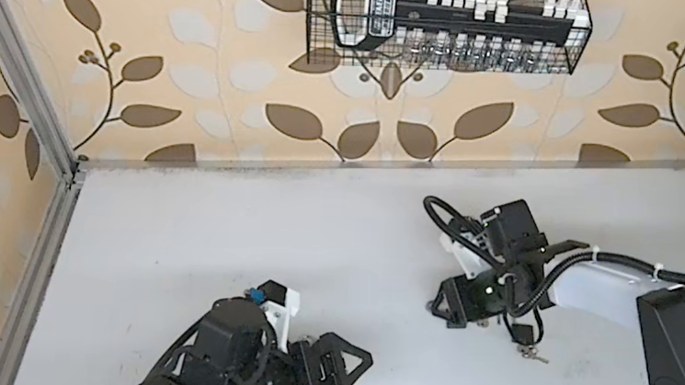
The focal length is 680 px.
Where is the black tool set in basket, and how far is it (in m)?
(369, 8), 0.859 m
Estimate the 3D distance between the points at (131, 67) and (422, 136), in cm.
51.2
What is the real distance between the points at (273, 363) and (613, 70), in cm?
75.9
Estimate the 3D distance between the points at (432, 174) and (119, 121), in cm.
57.0
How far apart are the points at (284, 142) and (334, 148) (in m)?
0.092
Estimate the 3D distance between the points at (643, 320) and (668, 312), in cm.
2.2
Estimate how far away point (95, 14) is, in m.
1.037
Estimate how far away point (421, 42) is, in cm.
89.5
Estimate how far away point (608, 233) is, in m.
1.129
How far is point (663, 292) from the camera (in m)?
0.586
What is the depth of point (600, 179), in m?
1.222
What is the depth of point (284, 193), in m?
1.218
